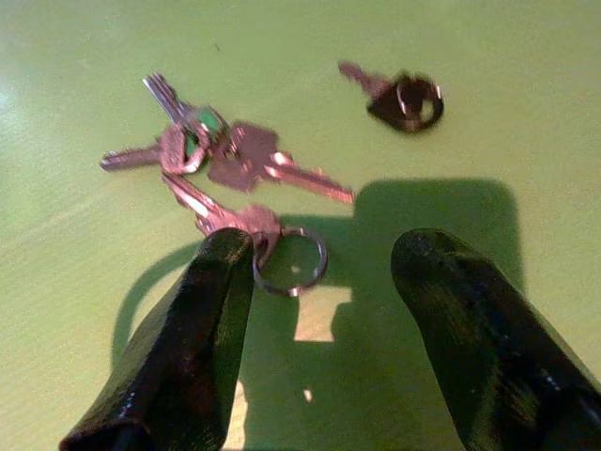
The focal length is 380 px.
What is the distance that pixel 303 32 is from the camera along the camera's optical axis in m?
0.15

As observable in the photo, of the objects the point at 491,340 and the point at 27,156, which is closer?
the point at 491,340

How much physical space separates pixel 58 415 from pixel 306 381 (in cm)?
7.8

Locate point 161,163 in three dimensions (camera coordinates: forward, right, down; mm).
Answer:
(138, -50, -21)

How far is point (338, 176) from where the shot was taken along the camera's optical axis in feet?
0.43

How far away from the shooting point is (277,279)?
12.4 centimetres

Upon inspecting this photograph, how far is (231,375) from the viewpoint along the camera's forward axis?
7.4cm

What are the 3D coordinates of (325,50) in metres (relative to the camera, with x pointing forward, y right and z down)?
(0.148, 0.010, -0.067)

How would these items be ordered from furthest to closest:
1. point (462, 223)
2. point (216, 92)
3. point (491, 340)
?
point (216, 92) → point (462, 223) → point (491, 340)

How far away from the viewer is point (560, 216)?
12.1 centimetres

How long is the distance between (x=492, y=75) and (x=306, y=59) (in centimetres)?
6.9

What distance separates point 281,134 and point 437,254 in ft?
0.26

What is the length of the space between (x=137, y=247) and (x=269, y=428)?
7.4 cm

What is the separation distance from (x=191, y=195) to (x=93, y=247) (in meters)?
0.04

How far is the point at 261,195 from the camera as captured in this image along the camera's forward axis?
0.13m

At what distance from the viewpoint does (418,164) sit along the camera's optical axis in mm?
131

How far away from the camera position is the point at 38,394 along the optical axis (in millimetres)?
120

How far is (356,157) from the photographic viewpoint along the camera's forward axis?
0.438ft

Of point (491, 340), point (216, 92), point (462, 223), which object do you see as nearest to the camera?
point (491, 340)

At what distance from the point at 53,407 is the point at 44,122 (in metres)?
0.11

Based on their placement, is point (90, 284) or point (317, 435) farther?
point (90, 284)

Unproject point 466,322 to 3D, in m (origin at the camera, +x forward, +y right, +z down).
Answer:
(0.068, 0.030, 0.018)

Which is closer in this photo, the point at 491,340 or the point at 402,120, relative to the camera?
the point at 491,340
